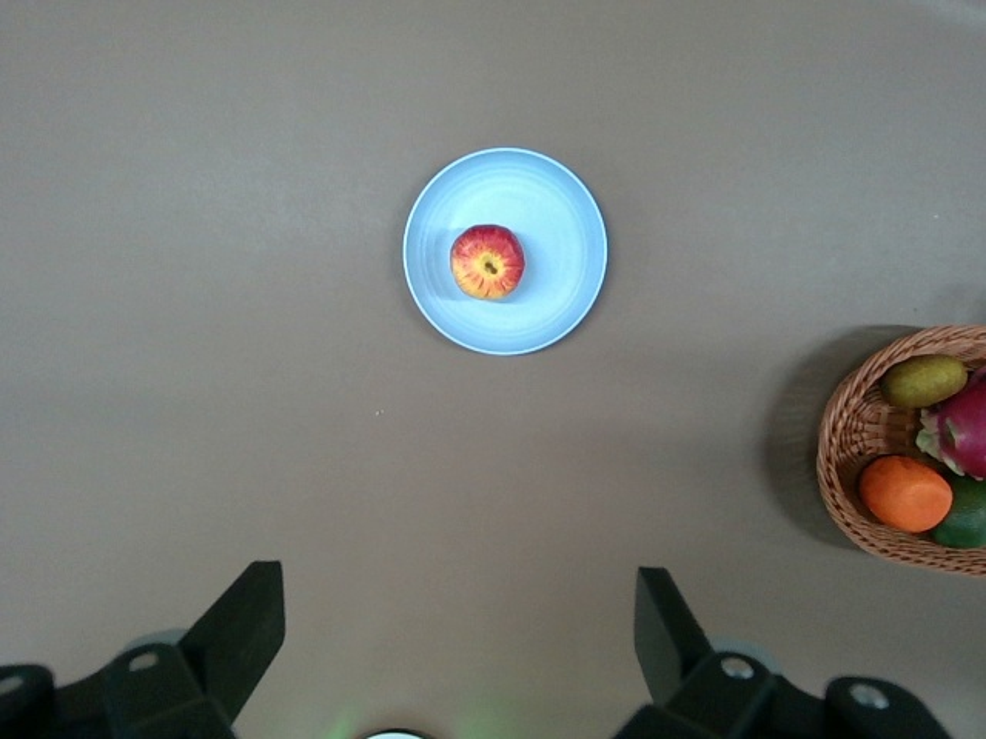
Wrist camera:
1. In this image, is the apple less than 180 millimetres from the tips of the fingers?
No
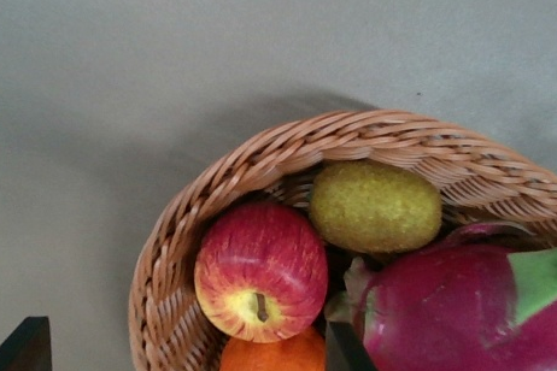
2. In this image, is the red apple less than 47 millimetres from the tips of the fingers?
No
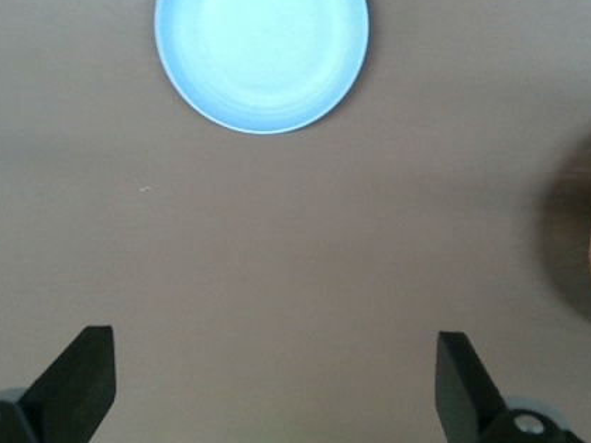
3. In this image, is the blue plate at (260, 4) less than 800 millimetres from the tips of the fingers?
Yes
